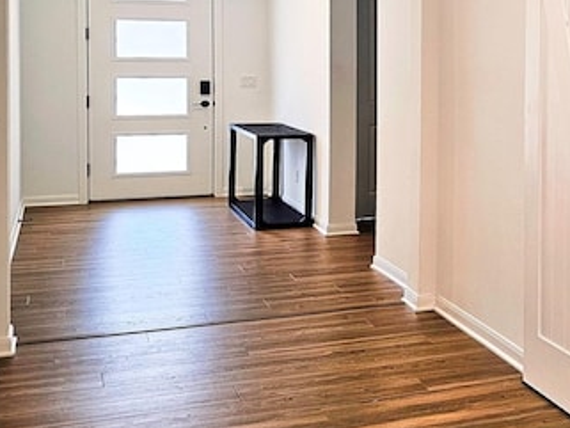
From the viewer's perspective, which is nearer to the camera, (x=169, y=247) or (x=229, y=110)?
(x=169, y=247)

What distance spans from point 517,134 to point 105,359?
2.08m

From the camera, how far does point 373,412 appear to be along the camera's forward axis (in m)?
3.15

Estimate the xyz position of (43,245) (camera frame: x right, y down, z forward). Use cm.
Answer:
(-173, 22, 621)

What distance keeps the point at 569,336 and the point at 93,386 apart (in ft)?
6.29

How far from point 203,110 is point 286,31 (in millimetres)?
1271

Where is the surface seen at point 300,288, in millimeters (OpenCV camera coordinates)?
(100, 437, 4927)

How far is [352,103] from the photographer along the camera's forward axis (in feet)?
21.1

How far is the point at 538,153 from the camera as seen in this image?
320 cm

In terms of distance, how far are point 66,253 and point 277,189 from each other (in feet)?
8.13

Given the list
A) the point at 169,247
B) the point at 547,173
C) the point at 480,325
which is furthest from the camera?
the point at 169,247

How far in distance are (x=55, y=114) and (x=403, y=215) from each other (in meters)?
4.26

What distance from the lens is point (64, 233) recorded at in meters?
6.66

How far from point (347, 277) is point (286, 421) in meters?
2.14

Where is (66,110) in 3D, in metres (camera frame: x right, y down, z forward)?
(-2.02, -0.97, 7.92)

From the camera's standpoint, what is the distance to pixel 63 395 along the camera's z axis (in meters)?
3.43

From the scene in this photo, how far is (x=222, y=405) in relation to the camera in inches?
129

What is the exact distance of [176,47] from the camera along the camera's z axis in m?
8.17

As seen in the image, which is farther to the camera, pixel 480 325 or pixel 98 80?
pixel 98 80

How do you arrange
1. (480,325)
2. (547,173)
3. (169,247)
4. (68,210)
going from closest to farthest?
(547,173), (480,325), (169,247), (68,210)

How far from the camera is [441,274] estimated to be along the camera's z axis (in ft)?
14.4

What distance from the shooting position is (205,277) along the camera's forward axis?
520 cm
